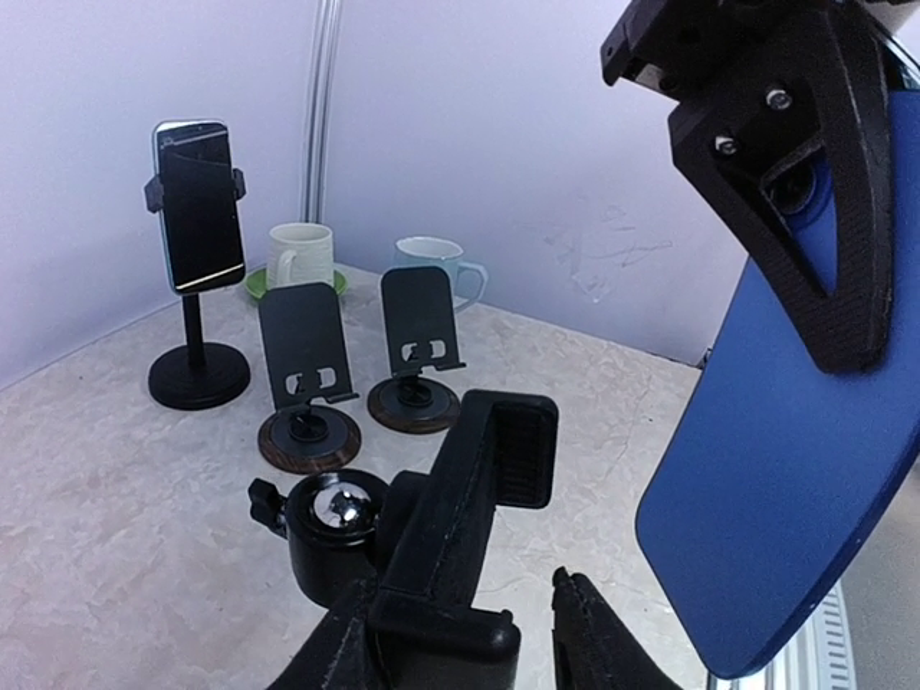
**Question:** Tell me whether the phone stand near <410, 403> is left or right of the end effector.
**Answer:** Left.

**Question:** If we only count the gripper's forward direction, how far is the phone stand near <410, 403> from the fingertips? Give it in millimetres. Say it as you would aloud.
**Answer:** Three hundred sixty millimetres.

